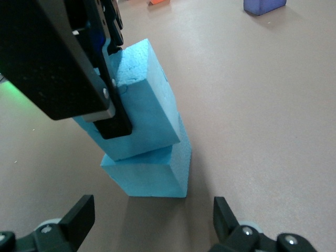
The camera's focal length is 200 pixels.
**Robot, how far are your fingertips from the blue block near (x=144, y=102)? Spell it out.**
Three inches

